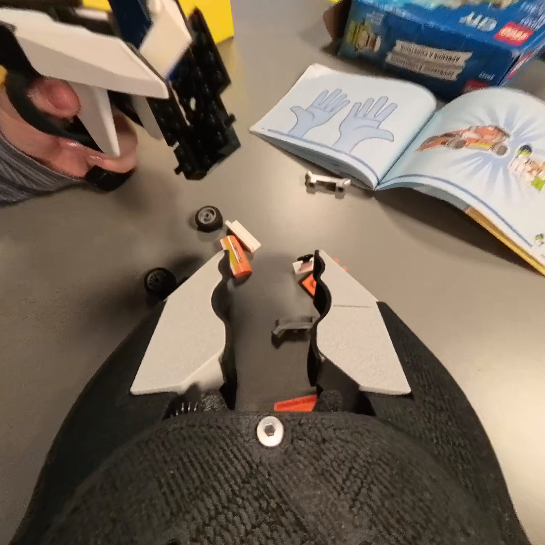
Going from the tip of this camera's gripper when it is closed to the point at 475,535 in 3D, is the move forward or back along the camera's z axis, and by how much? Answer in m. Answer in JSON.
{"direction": "back", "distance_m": 0.116}

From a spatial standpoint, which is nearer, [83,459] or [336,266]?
[83,459]

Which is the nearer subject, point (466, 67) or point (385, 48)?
point (466, 67)

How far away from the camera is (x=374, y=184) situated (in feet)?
0.583

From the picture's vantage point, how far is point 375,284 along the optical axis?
158mm

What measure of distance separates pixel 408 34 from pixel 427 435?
0.978 ft

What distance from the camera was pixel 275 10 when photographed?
0.303 metres

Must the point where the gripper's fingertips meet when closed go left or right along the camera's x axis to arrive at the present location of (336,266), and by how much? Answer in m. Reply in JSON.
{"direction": "right", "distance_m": 0.032}

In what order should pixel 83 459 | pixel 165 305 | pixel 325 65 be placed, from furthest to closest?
pixel 325 65, pixel 165 305, pixel 83 459

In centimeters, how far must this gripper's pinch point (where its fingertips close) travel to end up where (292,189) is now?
7.3

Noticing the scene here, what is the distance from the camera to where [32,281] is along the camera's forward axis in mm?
188

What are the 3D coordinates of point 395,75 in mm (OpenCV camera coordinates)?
(123, -197, 228)

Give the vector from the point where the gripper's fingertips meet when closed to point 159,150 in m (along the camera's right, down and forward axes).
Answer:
(-0.114, -0.109, 0.076)

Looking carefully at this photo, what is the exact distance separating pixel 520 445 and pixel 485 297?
0.079 m

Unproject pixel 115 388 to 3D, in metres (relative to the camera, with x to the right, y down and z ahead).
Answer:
(-0.043, 0.032, 0.062)

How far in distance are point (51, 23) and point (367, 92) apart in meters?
0.217

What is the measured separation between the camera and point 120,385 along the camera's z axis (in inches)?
2.48

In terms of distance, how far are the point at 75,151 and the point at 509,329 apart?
0.318 meters

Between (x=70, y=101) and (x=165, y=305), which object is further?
(x=70, y=101)

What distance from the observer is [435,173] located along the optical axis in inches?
5.97

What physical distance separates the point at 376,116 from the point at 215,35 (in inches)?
9.45

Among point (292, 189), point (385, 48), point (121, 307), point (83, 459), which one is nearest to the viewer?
point (83, 459)

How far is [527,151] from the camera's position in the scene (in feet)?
0.500

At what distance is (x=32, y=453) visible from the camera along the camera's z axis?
0.142 m

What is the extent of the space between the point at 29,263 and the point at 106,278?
7.7cm

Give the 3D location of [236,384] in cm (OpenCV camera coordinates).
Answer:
(-2.2, 7.1, 14.4)

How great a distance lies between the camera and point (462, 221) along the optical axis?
0.550 ft
